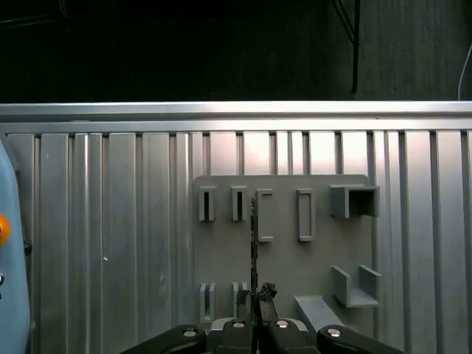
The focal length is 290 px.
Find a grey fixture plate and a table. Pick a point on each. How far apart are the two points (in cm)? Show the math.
Grey fixture plate: pixel (317, 258), depth ≈ 33.8 cm
Table: pixel (111, 222), depth ≈ 33.8 cm
Gap in the image plane ≈ 24.2 cm
Depth gap = 33.8 - 33.8 = 0.0 cm
Total distance = √(gap in the image plane² + depth gap²) = √(24.2² + 0.0²) = 24.2 cm
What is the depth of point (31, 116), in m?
0.34
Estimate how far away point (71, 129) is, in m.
0.34
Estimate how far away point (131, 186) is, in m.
0.34
